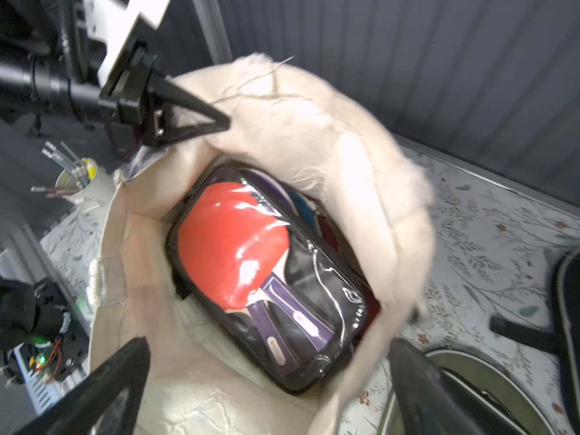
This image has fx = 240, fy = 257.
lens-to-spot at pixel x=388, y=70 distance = 516 mm.
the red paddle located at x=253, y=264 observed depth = 323 mm.
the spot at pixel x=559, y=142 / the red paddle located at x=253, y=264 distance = 529 mm.
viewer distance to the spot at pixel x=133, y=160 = 241 mm.
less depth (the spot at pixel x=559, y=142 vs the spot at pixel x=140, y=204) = The spot at pixel x=140, y=204.
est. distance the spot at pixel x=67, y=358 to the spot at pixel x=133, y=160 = 426 mm.
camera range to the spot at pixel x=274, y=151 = 284 mm.
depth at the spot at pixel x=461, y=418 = 68 mm.
